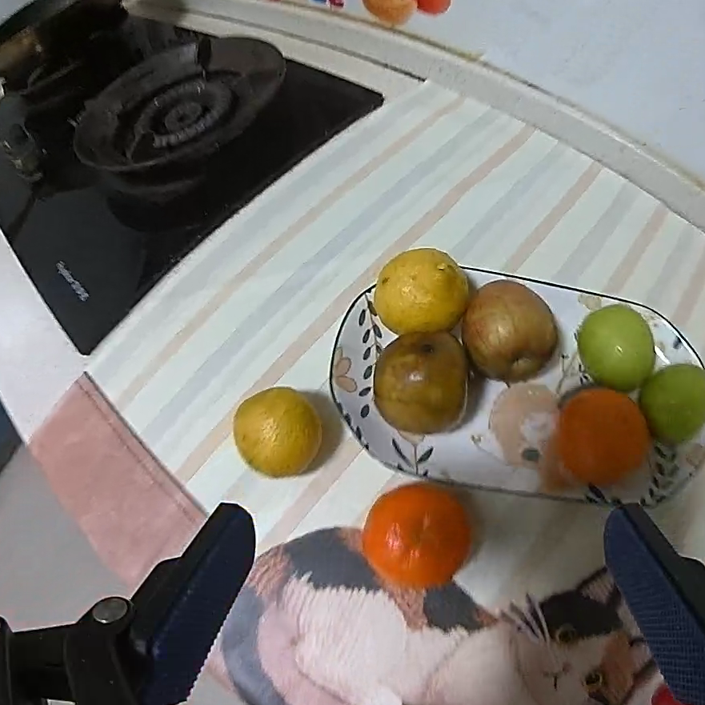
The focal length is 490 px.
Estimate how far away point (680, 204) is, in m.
0.42
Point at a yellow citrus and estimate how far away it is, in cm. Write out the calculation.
Pixel: (422, 292)
Endpoints: (373, 294), (470, 287)
Apparent span = sqrt((470 - 373)^2 + (294 - 287)^2) = 97 px
Real span: about 6.2 cm
Distance = focal length * real span / apparent span = 490 * 6.2 / 97 = 31.3 cm
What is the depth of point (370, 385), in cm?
33.8
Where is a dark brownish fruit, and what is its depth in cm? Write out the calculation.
Pixel: (422, 380)
Endpoints: (420, 333), (424, 434)
Apparent span = sqrt((424 - 420)^2 + (434 - 333)^2) = 101 px
Real span: about 6.1 cm
Distance = focal length * real span / apparent span = 490 * 6.1 / 101 = 29.6 cm
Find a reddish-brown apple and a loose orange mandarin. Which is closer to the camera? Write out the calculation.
Reddish-brown apple: pixel (510, 330), depth: about 30.0 cm
Loose orange mandarin: pixel (418, 544), depth: about 26.3 cm
Compare the depths: 26.3 < 30.0
Answer: loose orange mandarin
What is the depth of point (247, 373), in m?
0.35
